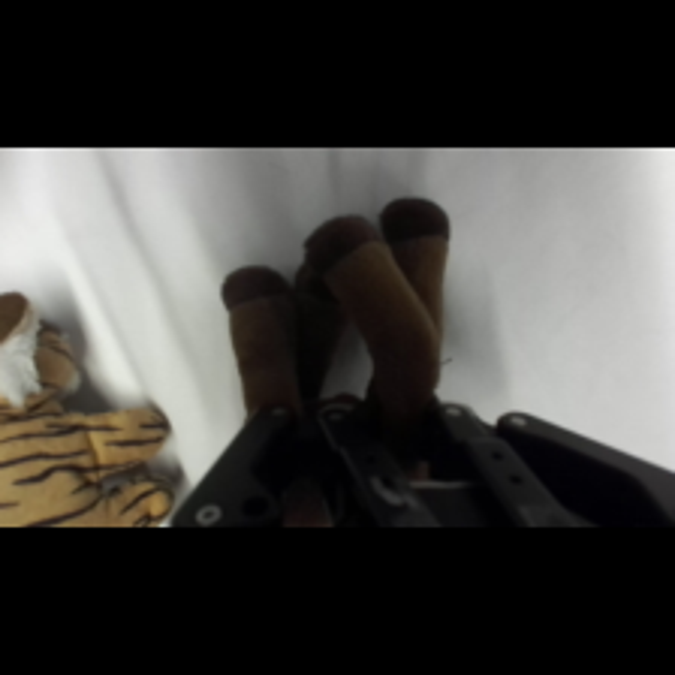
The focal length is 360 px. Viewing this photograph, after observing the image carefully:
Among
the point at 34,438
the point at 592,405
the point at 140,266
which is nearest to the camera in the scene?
the point at 34,438

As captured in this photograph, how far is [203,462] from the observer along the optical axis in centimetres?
21.8

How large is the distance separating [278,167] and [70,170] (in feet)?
0.328

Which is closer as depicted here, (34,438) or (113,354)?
(34,438)

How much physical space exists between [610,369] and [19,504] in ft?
0.979

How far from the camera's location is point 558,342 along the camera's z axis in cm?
20.2

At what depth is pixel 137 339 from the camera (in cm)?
19.7

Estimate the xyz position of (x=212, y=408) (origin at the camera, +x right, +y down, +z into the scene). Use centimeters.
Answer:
(-7.2, 3.8, 20.9)

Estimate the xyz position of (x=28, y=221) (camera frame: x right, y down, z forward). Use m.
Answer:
(-0.154, -0.060, 0.181)

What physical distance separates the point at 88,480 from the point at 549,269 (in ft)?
0.824

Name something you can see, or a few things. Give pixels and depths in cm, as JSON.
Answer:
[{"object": "legs", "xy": [384, 308], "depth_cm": 11.6}]

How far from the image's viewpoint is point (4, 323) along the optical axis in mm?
153

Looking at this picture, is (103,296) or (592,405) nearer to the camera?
(103,296)

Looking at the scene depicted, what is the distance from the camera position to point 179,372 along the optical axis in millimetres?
203

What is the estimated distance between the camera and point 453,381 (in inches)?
8.15

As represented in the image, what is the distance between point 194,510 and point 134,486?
137 millimetres

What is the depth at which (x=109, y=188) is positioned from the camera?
0.584ft

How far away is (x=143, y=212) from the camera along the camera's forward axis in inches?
7.13
